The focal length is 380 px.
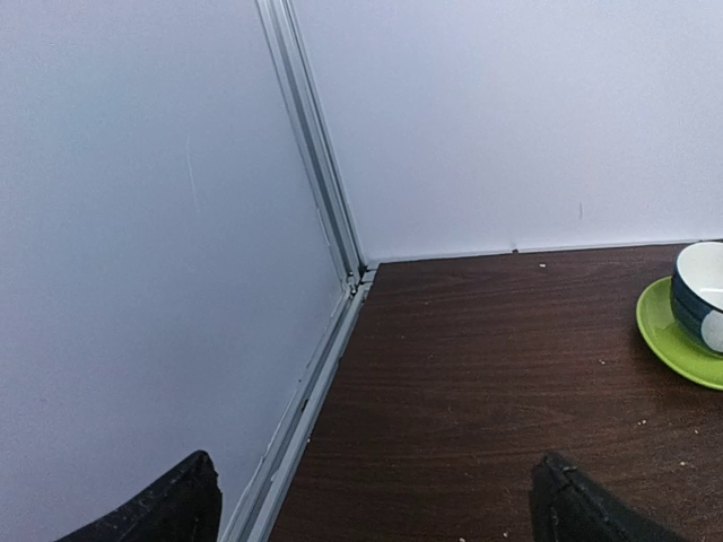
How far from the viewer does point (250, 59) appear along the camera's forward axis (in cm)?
33.4

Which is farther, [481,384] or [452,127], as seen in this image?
[452,127]

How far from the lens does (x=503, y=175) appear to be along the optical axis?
0.430 metres

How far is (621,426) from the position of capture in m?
0.218

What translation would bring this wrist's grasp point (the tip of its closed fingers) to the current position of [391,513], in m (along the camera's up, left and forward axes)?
(-0.096, -0.012, 0.121)

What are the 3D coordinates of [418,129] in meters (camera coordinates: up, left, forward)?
(0.183, -0.057, 0.426)

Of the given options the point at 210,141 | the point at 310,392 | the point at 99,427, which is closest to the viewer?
the point at 99,427

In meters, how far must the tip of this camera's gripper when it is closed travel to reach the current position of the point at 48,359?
0.173

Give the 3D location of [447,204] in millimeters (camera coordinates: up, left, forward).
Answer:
(98, -98, 468)

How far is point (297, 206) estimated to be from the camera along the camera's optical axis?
0.423m

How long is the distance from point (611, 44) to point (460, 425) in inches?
16.90

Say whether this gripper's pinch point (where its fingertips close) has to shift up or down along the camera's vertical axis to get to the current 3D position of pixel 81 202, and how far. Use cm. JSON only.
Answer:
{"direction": "up", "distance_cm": 9.8}

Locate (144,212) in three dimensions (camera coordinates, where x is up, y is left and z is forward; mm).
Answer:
(45, 148, 215)

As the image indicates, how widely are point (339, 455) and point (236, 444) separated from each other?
0.085m

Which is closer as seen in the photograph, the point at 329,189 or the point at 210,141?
the point at 210,141

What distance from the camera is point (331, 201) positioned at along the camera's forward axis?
1.582 feet

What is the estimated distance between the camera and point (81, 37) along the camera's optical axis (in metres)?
0.152

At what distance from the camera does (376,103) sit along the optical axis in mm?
421

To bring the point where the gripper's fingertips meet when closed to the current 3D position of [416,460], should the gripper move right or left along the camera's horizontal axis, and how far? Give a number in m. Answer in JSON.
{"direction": "right", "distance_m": 0.031}

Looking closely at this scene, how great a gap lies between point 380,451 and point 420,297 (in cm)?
19.3

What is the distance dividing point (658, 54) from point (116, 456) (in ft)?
2.005

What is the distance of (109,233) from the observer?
0.188 m

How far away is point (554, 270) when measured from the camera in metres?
0.397

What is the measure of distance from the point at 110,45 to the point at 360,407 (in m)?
0.329

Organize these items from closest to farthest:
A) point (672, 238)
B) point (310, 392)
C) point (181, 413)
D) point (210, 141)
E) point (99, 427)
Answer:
point (99, 427), point (181, 413), point (210, 141), point (310, 392), point (672, 238)

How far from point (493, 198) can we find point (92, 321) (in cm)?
43.2
